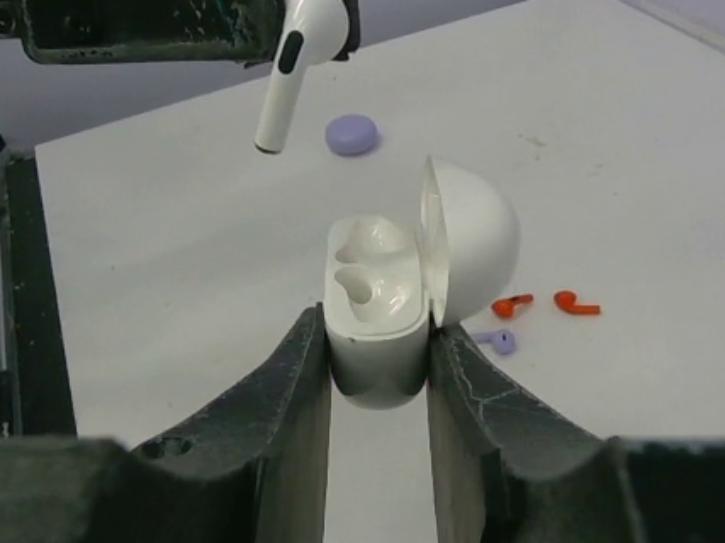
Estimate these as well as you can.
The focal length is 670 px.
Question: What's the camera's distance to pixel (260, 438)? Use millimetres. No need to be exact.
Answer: 80 millimeters

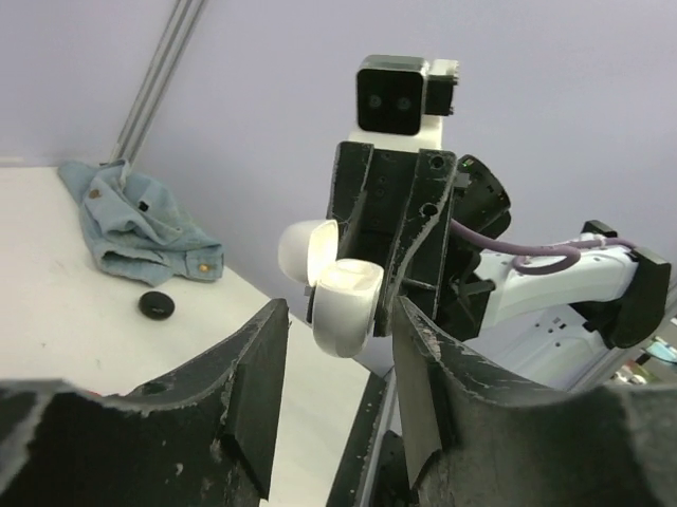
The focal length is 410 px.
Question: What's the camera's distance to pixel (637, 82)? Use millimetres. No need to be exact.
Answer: 643 millimeters

